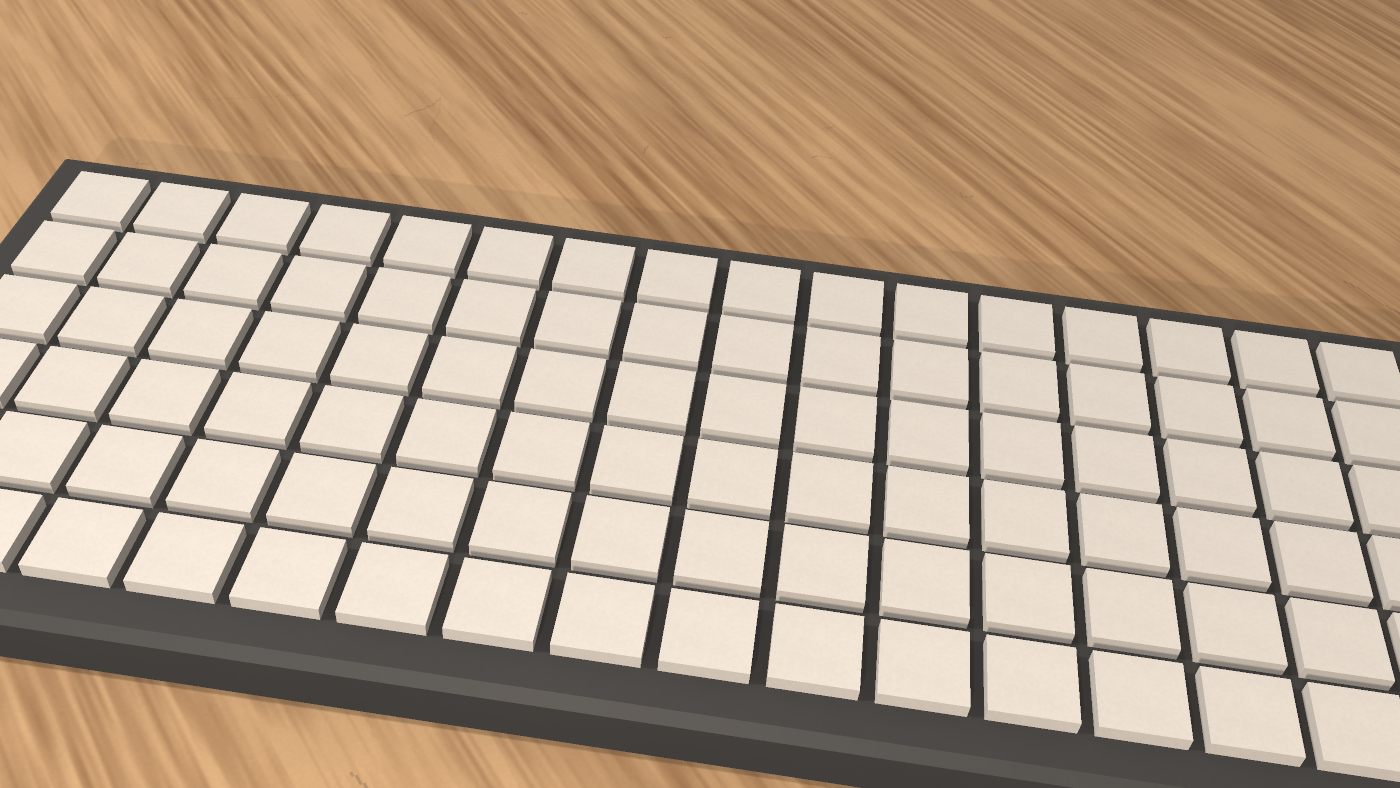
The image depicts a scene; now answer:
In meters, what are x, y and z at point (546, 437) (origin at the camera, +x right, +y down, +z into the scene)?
(-0.030, 0.009, 0.286)

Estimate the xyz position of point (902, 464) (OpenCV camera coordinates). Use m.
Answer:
(0.041, 0.014, 0.291)

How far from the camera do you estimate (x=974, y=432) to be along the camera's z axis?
0.300 metres

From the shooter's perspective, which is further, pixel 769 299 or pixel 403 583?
pixel 769 299

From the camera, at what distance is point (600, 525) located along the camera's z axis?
0.889 feet

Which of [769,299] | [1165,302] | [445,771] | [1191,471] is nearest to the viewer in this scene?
[445,771]

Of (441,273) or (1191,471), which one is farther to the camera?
(441,273)

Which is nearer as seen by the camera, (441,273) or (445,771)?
(445,771)

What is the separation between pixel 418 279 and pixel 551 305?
3.0 cm

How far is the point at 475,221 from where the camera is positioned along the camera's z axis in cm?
33.8

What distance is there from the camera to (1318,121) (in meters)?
0.421

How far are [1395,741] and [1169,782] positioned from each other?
1.63 inches

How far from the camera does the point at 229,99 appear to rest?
39.0cm

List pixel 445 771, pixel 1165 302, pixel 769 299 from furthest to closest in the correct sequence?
pixel 1165 302, pixel 769 299, pixel 445 771

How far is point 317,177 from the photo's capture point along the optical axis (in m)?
0.368

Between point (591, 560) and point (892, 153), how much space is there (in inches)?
6.95

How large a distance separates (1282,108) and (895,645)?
0.827ft

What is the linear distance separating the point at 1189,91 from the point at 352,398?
270 millimetres

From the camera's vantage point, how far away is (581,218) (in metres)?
0.364

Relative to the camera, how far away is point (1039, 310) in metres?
0.325

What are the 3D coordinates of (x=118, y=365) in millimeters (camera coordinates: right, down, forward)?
(-117, -6, 292)

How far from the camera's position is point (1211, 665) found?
0.262 meters

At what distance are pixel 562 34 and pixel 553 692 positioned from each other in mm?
238
